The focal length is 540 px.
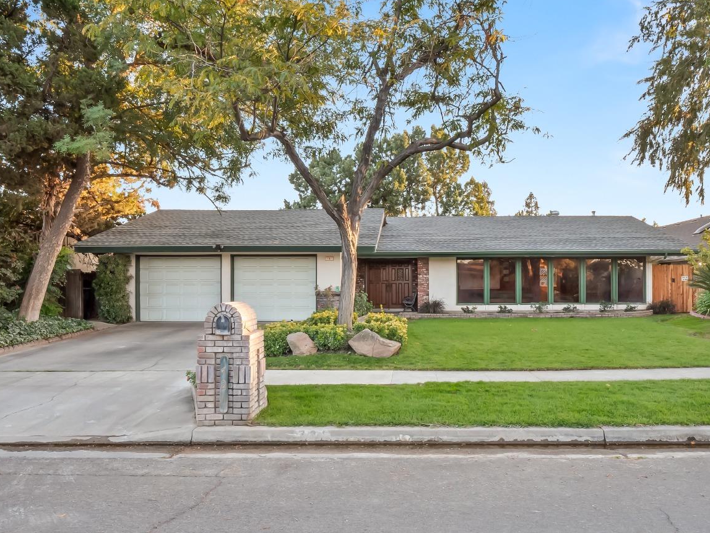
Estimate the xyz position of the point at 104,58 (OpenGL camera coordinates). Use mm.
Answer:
(-6402, 5335, -14743)

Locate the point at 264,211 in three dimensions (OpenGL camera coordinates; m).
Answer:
(-3.79, 2.32, -23.41)

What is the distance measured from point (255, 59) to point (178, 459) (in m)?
7.26

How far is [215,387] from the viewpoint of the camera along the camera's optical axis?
6.31 meters

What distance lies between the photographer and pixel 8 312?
607 inches

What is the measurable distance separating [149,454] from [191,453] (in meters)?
0.42

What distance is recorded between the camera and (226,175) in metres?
17.0

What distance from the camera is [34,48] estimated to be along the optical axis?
47.7 feet

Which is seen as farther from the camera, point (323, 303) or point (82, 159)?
point (323, 303)

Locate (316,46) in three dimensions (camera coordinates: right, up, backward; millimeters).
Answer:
(-702, 4093, -10350)

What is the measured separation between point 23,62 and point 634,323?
18226 millimetres

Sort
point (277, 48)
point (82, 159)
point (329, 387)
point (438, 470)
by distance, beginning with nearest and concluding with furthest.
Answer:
point (438, 470)
point (329, 387)
point (277, 48)
point (82, 159)

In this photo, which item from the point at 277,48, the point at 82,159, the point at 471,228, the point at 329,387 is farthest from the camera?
the point at 471,228

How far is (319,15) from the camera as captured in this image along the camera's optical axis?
960cm

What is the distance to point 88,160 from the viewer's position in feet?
51.0

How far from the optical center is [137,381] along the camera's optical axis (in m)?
8.94

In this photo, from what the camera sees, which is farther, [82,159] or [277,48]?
[82,159]

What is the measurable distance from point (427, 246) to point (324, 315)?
319 inches

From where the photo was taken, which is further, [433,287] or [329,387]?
[433,287]

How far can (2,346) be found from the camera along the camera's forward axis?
12.8 metres

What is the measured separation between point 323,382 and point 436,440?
290 cm

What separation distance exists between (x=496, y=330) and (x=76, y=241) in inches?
574

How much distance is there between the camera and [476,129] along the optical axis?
11.8 metres
